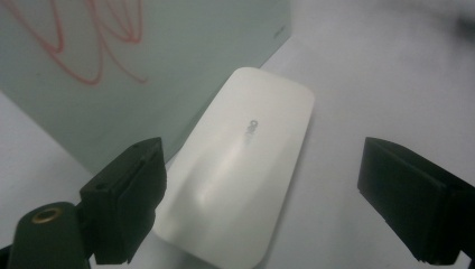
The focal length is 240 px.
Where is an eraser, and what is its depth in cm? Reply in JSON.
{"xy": [241, 168], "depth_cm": 13.9}
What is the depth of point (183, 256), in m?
0.131
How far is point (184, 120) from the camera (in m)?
0.160
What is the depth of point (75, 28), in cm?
9.6
